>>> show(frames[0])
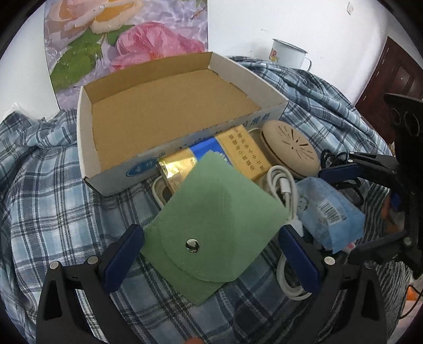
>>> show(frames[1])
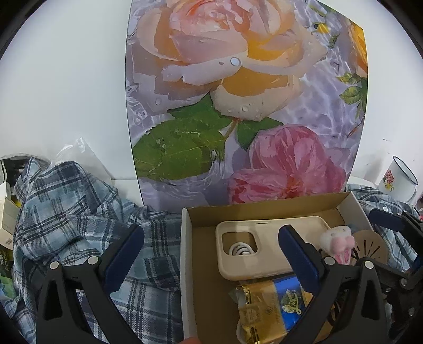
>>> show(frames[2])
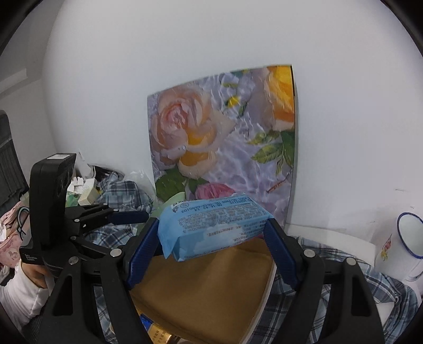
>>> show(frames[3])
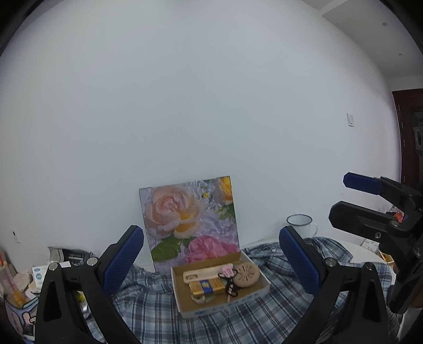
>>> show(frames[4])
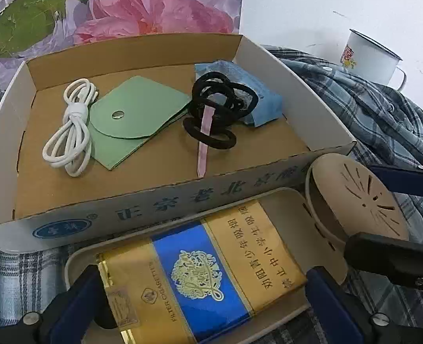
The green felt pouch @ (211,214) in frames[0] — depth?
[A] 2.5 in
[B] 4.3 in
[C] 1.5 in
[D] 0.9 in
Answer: B
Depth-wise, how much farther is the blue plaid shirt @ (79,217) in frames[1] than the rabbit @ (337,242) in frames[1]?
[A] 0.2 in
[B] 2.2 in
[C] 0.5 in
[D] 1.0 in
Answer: D
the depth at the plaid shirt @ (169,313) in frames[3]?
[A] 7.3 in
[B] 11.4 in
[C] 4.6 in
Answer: B
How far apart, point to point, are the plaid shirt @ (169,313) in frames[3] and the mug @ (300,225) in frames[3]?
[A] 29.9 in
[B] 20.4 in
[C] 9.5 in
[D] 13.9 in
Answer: B
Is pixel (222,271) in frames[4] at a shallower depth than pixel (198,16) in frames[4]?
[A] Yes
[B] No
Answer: A
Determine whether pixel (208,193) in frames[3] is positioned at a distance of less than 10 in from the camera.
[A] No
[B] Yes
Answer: A
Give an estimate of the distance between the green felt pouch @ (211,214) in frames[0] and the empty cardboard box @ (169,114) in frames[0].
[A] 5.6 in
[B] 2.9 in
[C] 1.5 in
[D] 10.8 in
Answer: A
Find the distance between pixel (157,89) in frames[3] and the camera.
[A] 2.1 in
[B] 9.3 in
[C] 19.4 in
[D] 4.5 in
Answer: C
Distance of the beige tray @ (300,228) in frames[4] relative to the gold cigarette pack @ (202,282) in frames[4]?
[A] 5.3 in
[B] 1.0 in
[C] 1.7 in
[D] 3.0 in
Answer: D
